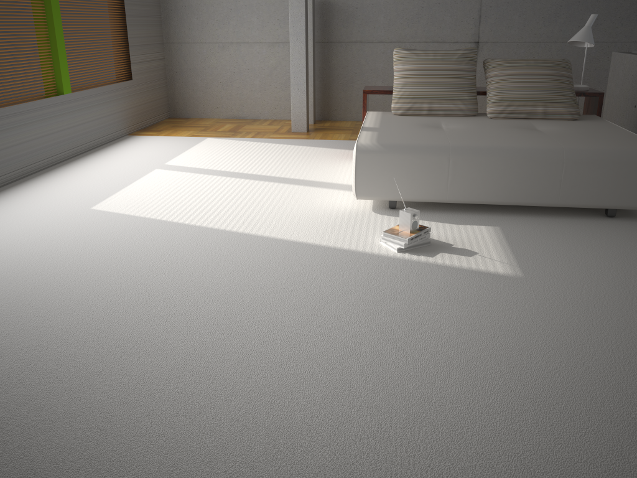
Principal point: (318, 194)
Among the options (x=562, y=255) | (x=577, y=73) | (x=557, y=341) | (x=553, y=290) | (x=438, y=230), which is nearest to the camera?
(x=557, y=341)

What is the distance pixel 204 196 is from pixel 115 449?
2816 mm

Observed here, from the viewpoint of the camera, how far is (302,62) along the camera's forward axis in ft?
22.5

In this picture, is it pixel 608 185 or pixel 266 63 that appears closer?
pixel 608 185

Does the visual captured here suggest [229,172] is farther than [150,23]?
No

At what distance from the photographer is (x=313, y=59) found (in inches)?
294

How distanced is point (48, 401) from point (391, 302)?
1575 millimetres

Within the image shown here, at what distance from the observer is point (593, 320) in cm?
260

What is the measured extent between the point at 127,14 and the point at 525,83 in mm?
4859

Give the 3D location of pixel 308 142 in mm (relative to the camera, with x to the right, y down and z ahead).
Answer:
(-115, -627, 6535)

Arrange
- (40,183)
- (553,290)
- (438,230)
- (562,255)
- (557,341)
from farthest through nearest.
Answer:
(40,183), (438,230), (562,255), (553,290), (557,341)

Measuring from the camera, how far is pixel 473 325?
2561 mm

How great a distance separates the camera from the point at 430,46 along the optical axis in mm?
7494

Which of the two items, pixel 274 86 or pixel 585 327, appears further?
pixel 274 86

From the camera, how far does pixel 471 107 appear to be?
5030mm

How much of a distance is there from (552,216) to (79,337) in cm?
319

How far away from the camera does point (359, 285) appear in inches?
117

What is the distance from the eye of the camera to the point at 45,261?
329 cm

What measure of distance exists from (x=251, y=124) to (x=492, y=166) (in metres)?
4.50

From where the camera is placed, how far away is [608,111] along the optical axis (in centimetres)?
645

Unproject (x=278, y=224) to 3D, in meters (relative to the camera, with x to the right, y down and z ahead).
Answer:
(-0.28, 0.21, 3.87)

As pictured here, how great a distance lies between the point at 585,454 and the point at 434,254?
1.64m

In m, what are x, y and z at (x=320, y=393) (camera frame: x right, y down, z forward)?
(0.01, 0.76, 2.10)
